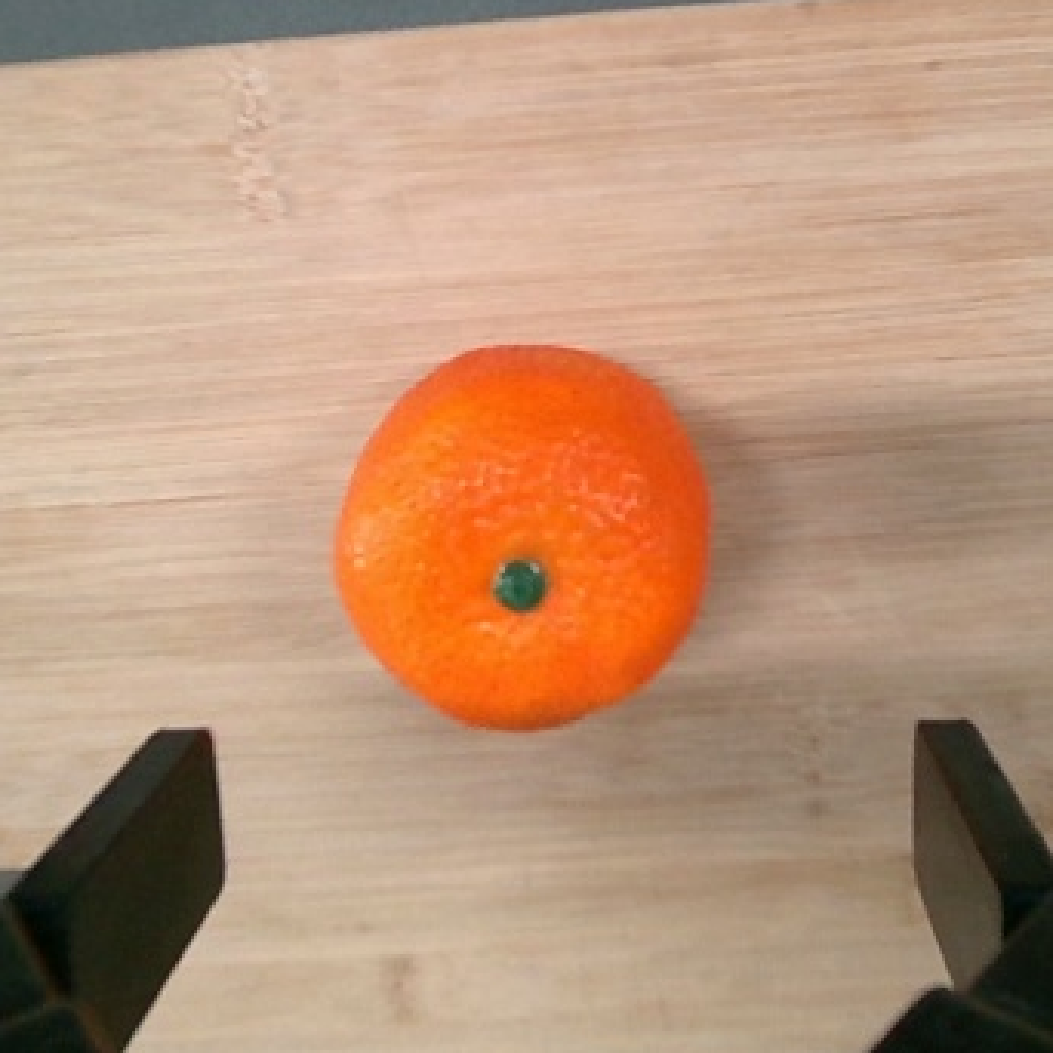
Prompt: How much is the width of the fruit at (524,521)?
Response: 6.4 centimetres

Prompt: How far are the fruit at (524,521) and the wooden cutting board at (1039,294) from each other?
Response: 11.6 centimetres

